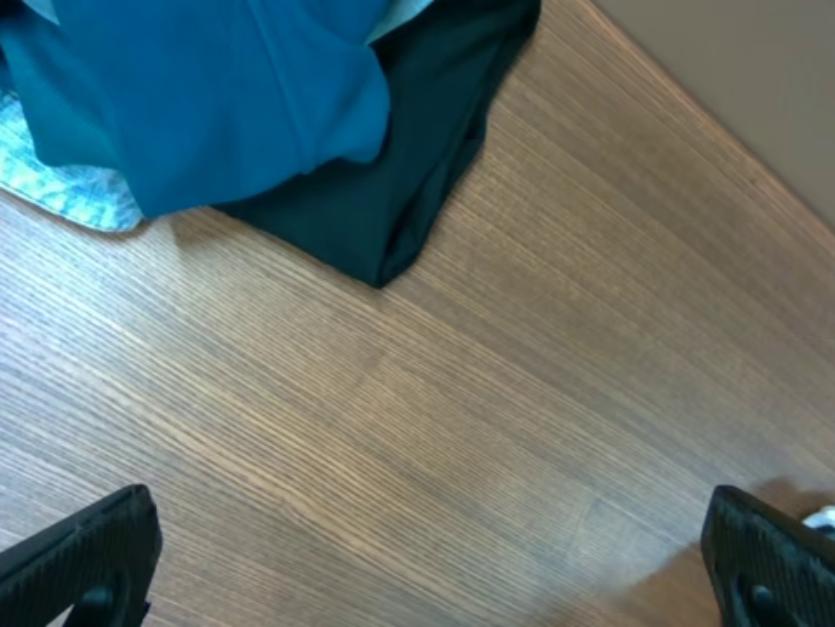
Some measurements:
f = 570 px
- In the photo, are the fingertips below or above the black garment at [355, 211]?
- The fingertips appear below the black garment at [355, 211] in the photo.
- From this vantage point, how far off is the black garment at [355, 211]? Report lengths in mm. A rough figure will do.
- Approximately 278 millimetres.
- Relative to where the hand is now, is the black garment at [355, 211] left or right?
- Looks like left.
